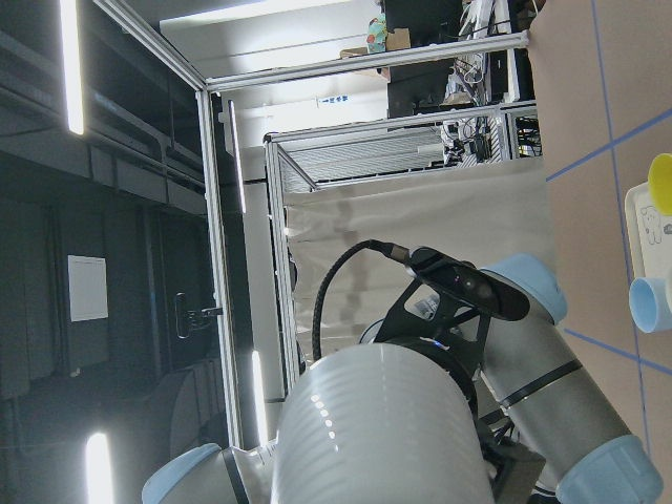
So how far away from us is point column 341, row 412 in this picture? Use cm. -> ~17.6 cm
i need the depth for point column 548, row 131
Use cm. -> ~122.8 cm
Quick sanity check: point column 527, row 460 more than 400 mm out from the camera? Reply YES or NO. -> NO
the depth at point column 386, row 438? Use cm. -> ~18.8 cm
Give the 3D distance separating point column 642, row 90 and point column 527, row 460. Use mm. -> ~733 mm
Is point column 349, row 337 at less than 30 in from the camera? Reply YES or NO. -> NO
